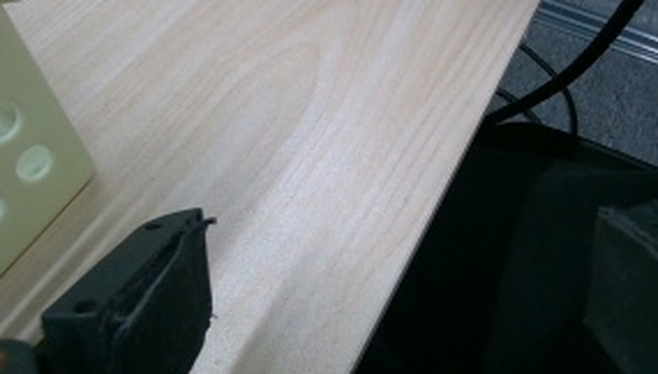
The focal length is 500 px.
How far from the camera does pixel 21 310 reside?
4.95 inches

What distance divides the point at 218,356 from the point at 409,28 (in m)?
0.128

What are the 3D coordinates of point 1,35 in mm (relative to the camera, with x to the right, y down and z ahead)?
(-63, -29, 100)

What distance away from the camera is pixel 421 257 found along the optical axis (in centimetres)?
26.7

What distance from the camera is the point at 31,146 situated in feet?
0.390

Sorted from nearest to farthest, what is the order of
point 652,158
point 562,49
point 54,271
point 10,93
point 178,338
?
point 178,338, point 10,93, point 54,271, point 652,158, point 562,49

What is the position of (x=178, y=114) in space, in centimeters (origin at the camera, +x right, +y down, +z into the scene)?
(-4.6, -2.3, 15.9)

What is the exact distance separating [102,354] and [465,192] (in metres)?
0.236

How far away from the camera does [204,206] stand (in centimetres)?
14.2

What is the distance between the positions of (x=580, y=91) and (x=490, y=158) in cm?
95.6

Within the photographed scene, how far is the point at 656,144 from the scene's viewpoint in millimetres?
1015

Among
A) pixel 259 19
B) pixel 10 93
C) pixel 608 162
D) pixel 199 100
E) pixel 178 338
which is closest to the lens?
pixel 178 338

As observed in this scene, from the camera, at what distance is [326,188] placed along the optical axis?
145mm

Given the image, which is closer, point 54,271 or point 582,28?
point 54,271

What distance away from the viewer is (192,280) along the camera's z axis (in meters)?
0.086

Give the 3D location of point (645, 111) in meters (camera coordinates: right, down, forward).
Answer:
(0.698, -0.166, 1.061)

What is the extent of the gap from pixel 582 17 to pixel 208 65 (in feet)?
4.274

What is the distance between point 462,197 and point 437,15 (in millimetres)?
116

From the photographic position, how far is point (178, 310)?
0.265ft

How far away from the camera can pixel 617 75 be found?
1.118 metres

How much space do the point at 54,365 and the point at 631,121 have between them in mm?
1214

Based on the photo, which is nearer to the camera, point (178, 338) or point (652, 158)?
point (178, 338)

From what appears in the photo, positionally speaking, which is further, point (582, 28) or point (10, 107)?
point (582, 28)
